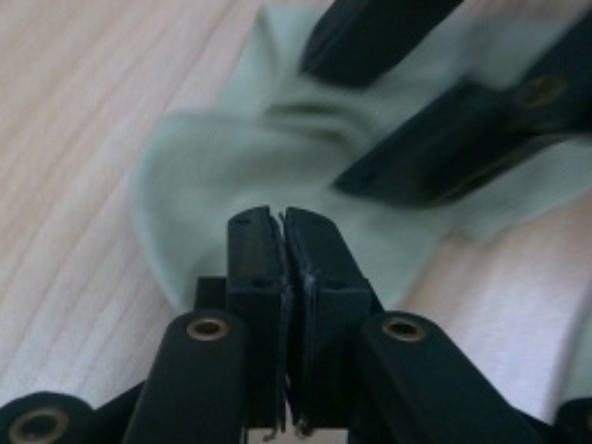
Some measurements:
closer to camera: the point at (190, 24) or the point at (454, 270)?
That would be the point at (454, 270).
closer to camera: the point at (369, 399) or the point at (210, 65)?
That would be the point at (369, 399).
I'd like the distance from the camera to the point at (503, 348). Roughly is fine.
The point at (503, 348) sits about 0.12m away.
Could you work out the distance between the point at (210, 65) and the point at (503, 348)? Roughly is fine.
Best guess: 0.11m.
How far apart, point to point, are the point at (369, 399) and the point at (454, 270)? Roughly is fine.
Close to 0.06m.
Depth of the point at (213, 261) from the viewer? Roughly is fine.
The camera is 0.11m from the point at (213, 261).
